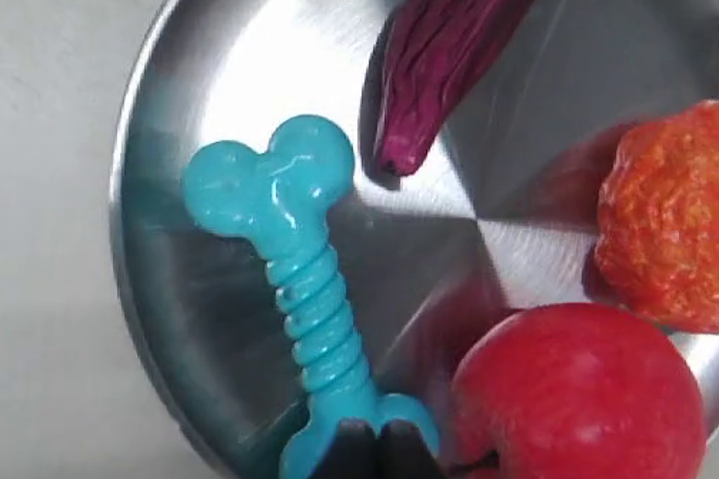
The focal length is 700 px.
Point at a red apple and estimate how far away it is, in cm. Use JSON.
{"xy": [582, 399], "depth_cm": 21.1}
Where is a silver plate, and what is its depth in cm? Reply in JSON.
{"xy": [483, 235], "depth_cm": 27.0}
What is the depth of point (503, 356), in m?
0.233
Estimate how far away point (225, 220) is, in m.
0.229
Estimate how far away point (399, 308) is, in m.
0.266
